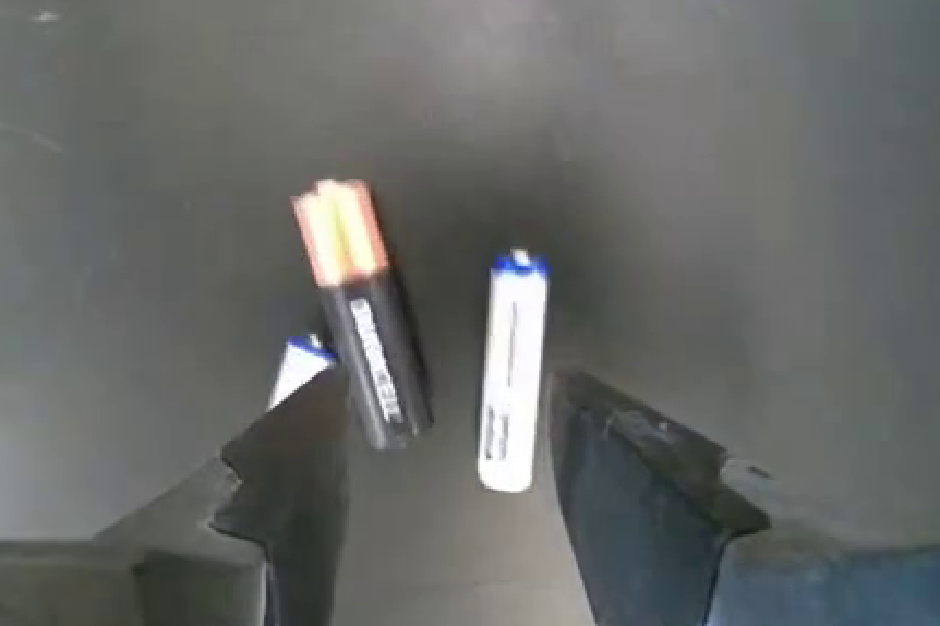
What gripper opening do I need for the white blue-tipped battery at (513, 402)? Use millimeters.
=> 10 mm
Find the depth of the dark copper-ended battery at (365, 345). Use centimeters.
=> 13.2 cm
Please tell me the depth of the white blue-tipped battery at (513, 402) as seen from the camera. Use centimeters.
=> 13.0 cm
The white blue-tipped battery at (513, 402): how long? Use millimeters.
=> 46 mm
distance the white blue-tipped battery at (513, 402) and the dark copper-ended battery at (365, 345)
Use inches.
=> 1.2 in
